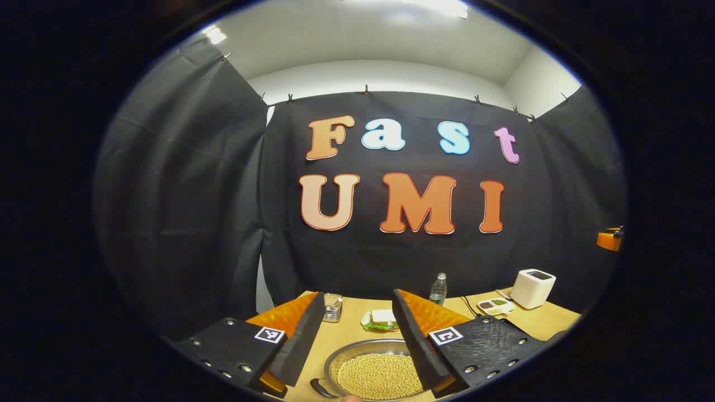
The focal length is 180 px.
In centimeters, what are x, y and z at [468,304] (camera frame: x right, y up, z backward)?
(46.5, -47.6, -52.7)

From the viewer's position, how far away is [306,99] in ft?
3.337

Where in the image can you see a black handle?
(321, 389)

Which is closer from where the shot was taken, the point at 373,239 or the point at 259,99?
the point at 373,239

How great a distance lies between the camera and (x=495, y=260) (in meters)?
0.670

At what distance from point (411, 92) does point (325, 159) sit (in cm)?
74.7

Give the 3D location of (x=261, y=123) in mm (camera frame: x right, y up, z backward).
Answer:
(-677, 647, -985)

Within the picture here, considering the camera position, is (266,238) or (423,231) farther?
(266,238)

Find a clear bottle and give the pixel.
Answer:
(438, 289)

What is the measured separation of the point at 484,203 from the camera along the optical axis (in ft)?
2.367

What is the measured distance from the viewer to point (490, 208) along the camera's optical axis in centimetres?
71.0

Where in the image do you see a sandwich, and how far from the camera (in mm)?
(381,319), 476 mm

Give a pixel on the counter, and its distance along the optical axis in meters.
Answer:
(346,335), 0.422 meters

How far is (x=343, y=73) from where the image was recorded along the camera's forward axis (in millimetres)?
1020

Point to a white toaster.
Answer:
(532, 288)

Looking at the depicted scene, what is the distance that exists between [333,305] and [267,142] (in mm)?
1112

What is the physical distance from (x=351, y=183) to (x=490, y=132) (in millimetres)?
900

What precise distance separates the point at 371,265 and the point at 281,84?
5.559 ft

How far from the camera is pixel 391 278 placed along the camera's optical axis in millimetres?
764

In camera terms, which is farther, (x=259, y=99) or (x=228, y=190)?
(x=259, y=99)

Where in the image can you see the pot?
(357, 357)

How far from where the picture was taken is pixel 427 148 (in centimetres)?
81.3

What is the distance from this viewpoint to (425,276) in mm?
735
